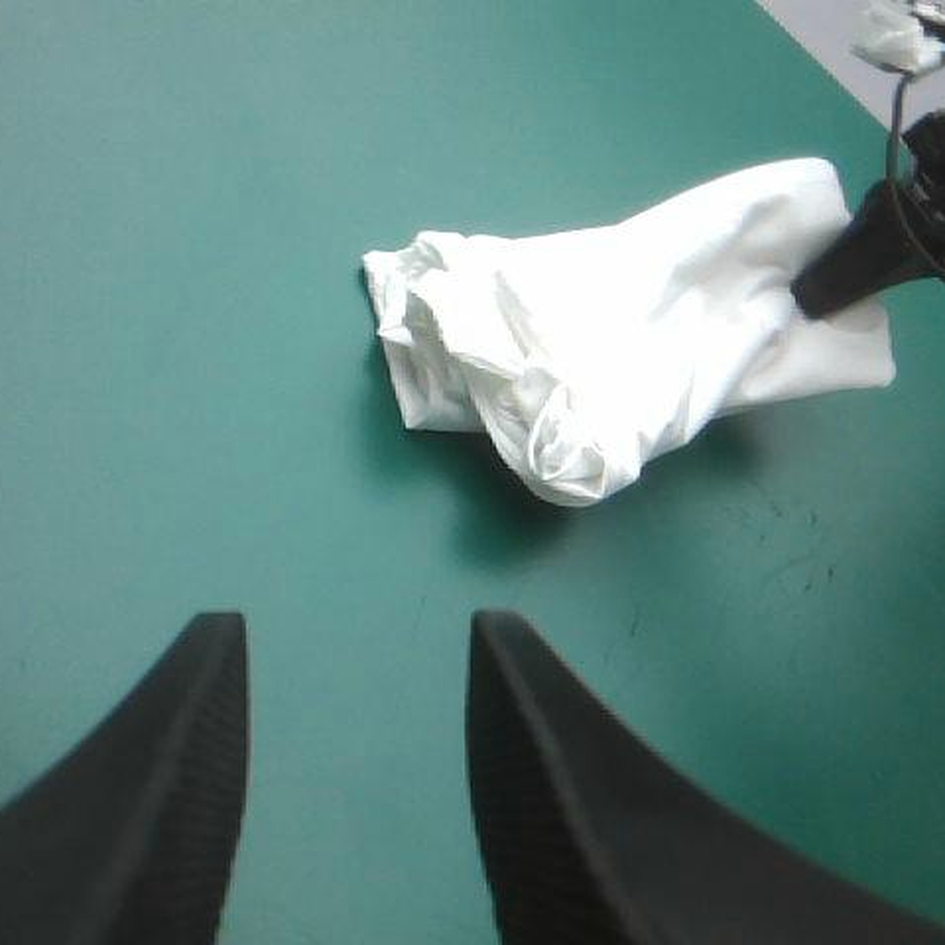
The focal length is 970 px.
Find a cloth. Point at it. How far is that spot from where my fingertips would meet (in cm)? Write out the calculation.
Where the fingertips would meet: at (369, 679), depth ≈ 12.0 cm
Cloth: at (589, 345), depth ≈ 48.0 cm
Forward = object depth − fingertip depth = 48.0 − 12.0 = 36.0 cm
Right of the fingertips ≈ 11.3 cm
Down from the fingertips ≈ -7.0 cm
Distance = √(forward² + right² + down²) = √(36.0² + 11.3² + (-7.0)²) = 38.4 cm
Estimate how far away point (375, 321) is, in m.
0.544
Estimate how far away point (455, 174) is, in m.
0.609
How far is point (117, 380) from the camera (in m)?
0.492
